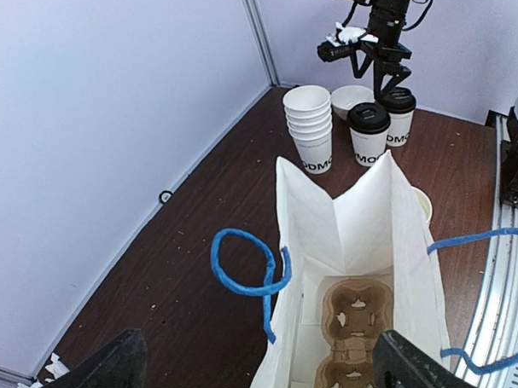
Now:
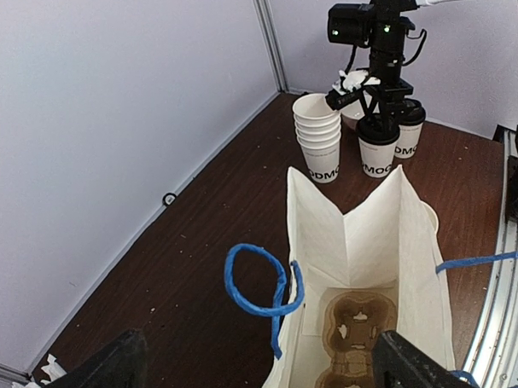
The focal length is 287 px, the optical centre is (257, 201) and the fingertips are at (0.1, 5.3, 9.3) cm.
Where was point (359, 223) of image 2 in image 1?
[350, 209]
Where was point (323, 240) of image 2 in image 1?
[316, 227]
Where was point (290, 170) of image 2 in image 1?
[279, 159]
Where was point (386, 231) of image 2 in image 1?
[378, 217]
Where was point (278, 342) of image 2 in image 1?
[271, 326]
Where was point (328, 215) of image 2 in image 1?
[319, 202]
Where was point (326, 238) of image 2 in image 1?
[318, 225]
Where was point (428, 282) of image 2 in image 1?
[421, 264]
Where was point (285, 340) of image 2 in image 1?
[280, 326]
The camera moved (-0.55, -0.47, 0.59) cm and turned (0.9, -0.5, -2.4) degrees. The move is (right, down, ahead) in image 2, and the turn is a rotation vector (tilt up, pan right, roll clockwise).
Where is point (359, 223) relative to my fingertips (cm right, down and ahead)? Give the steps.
Same point in image 1: (350, 209)
Lens distortion: small
With the camera's turn undone = (350, 209) rotated by (-0.9, 0.5, 2.4) degrees = (352, 217)
Disparity in x = 352 - 359 = -7 px, too small to triangulate
Estimated depth: about 24.8 cm
Right of the camera: about 9.2 cm
Down from the camera: about 2.0 cm
From the fingertips = (right, down, depth) - fingertips = (9.2, 2.0, 24.8) - (0.1, 5.3, 9.3) = (9.1, -3.3, 15.5) cm
Would closing now pinch that exact spot? no
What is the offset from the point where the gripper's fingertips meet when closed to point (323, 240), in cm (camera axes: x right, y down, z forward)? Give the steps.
Same point in image 1: (316, 227)
Lens distortion: small
With the camera's turn undone = (316, 227) rotated by (-0.9, 0.5, 2.4) degrees = (317, 234)
Disparity in x = 317 - 323 = -6 px, too small to triangulate
Estimated depth: about 28.2 cm
Right of the camera = (x - centre x) * depth / focal length = (323 - 257) * 28.2 / 287 = 6.5 cm
Down from the camera = (y - centre y) * depth / focal length = (240 - 201) * 28.2 / 287 = 3.8 cm
From the fingertips = (right, down, depth) - fingertips = (6.5, 3.8, 28.2) - (0.1, 5.3, 9.3) = (6.4, -1.5, 18.9) cm
Would closing now pinch that exact spot? no
